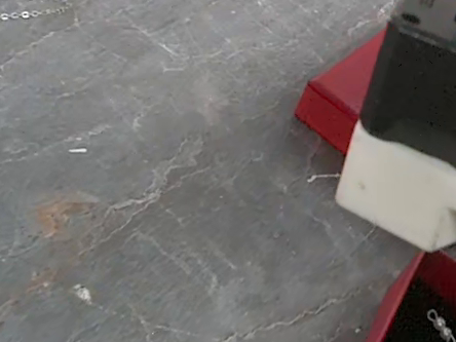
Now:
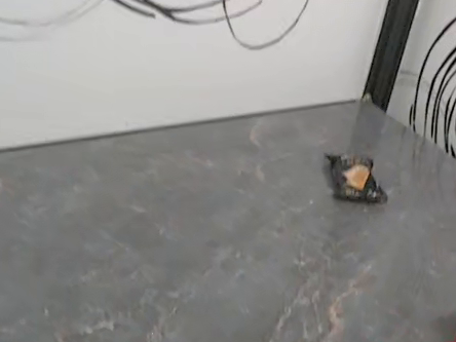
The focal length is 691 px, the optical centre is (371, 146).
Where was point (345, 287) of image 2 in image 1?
out of view
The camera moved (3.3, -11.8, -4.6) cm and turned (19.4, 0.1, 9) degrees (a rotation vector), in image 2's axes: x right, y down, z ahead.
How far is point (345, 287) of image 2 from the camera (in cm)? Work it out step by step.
In image 1: out of view, so can't triangulate
Depth by eye ≈ 56.9 cm
